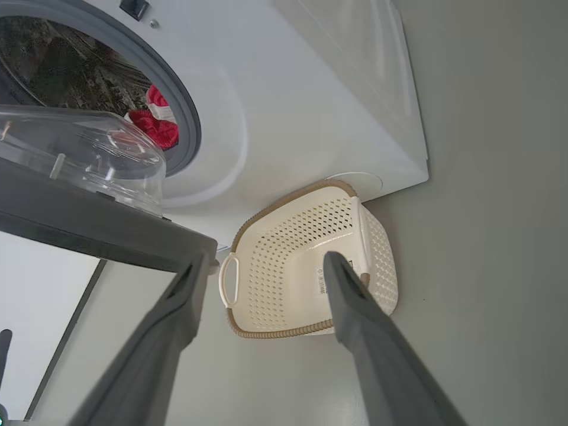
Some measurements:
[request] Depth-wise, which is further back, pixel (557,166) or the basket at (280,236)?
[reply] the basket at (280,236)
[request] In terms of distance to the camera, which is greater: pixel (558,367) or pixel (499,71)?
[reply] pixel (499,71)
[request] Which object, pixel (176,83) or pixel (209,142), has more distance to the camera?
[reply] pixel (209,142)
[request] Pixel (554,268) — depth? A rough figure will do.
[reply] 14 in
